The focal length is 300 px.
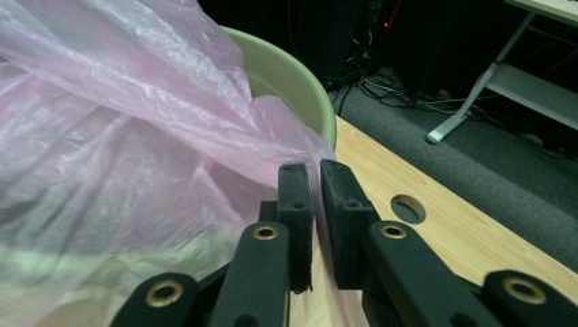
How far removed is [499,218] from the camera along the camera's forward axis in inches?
51.66

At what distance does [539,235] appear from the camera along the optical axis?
128.1 cm

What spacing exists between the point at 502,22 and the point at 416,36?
39.8 cm

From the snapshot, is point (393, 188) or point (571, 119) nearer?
point (393, 188)

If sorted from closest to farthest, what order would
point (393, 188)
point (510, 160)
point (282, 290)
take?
point (282, 290)
point (393, 188)
point (510, 160)

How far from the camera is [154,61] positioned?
14.4 centimetres

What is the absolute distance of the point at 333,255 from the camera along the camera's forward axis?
0.253ft

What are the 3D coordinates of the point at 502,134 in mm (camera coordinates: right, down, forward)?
(1297, -178, 1784)

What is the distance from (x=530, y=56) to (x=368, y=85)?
831mm

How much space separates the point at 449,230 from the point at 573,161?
1.941m

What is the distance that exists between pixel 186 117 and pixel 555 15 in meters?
1.459

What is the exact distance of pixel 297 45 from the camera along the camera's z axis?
5.294 ft

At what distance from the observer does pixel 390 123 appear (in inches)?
66.28

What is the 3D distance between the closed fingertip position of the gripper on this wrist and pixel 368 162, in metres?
0.361

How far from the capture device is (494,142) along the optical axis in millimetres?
1711

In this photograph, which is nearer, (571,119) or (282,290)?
(282,290)

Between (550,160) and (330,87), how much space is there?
1315 mm

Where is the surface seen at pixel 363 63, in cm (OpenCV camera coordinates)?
(47.3, -63.3, 186.7)

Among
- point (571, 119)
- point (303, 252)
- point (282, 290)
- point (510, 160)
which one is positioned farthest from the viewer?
point (510, 160)

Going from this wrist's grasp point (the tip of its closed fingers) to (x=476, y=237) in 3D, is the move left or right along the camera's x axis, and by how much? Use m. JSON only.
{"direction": "right", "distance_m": 0.238}

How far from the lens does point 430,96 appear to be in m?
1.916

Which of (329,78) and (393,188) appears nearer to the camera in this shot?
(393,188)

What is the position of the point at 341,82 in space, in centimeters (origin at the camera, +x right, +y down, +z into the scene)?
(31.8, -48.5, 177.2)

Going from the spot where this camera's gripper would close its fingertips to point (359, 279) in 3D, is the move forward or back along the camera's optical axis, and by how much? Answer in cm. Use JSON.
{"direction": "back", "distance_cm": 4.0}

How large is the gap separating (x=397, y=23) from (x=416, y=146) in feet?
2.746

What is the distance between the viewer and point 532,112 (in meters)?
1.726

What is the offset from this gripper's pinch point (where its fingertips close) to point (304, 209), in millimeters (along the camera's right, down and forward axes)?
(-5, 5, -37)
